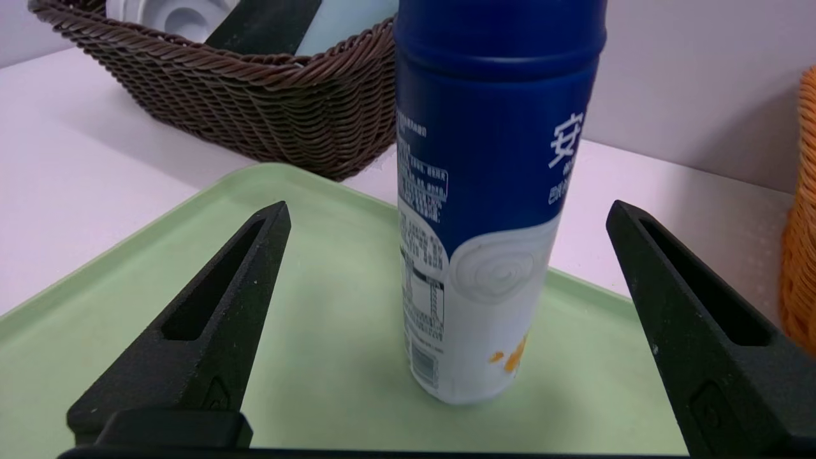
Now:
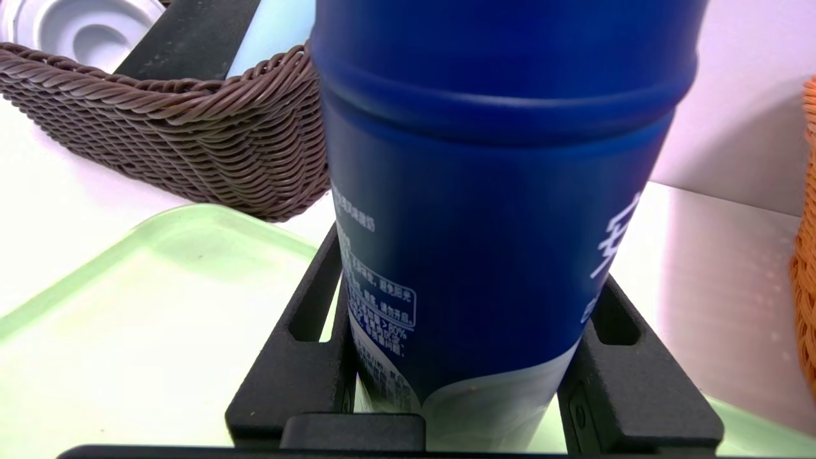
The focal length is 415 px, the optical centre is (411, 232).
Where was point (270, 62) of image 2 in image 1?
[346, 43]
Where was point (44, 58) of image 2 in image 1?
[160, 36]
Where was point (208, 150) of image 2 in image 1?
[289, 114]
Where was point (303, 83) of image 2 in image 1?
[371, 61]
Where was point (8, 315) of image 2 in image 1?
[128, 242]
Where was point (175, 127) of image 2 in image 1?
[270, 93]
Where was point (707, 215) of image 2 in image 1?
[713, 191]
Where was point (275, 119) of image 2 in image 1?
[345, 90]
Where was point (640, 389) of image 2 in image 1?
[625, 254]
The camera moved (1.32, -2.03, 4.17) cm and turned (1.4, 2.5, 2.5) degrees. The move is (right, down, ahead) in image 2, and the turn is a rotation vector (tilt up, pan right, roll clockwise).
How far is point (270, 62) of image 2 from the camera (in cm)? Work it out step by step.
Match in image 1: (346, 43)
Lens distortion: small
Without the rotation = (346, 43) rotated by (-1.4, -2.5, -2.5) degrees = (320, 57)
Disparity in x = 320 - 270 = 50 px
Pixels from centre = 320 - 411 = -91 px
Depth = (focal length * move right - pixels from centre * move ahead) / disparity = (415 * 1.32 - (-91) * 4.17) / 50 = (547.8 - (-379.47)) / 50 = 927.27 / 50 = 18.5 cm
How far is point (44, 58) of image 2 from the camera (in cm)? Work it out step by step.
Match in image 1: (160, 36)
Lens distortion: small
Without the rotation = (160, 36) rotated by (-1.4, -2.5, -2.5) degrees = (129, 55)
Disparity in x = 129 - 44 = 85 px
Pixels from centre = 129 - 411 = -282 px
Depth = (focal length * move right - pixels from centre * move ahead) / disparity = (415 * 1.32 - (-282) * 4.17) / 85 = (547.8 - (-1175.94)) / 85 = 1723.74 / 85 = 20.3 cm
